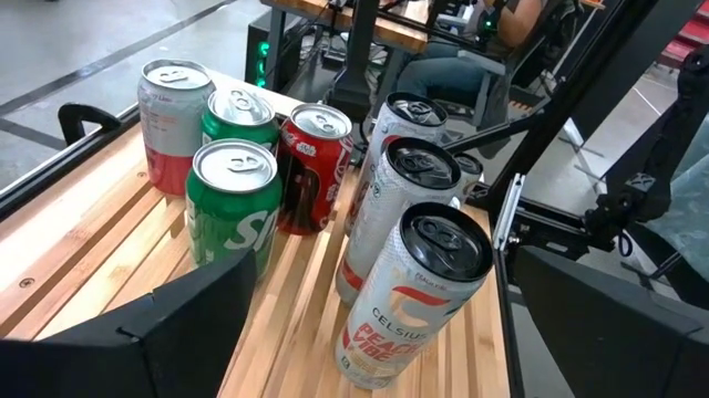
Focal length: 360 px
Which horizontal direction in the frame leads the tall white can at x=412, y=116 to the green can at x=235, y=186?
Left.
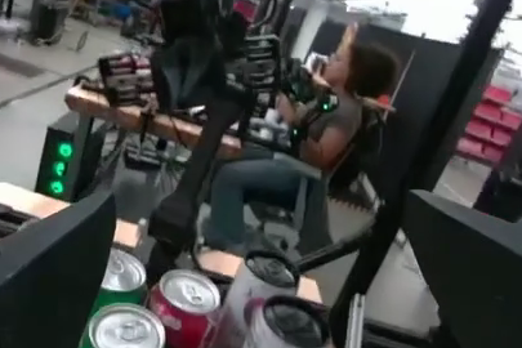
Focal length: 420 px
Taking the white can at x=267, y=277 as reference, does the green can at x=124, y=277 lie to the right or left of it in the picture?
Left.
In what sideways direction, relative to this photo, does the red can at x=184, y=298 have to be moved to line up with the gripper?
Right.
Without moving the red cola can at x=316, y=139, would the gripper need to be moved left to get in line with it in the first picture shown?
Yes.
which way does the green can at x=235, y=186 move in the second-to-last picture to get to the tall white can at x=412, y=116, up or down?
Up.
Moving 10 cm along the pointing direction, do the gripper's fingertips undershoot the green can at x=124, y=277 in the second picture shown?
Yes.
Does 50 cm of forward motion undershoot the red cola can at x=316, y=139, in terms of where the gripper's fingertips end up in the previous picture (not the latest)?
No.
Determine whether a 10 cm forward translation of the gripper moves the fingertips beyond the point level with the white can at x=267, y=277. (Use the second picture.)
No.
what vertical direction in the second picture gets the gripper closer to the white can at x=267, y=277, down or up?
Down.
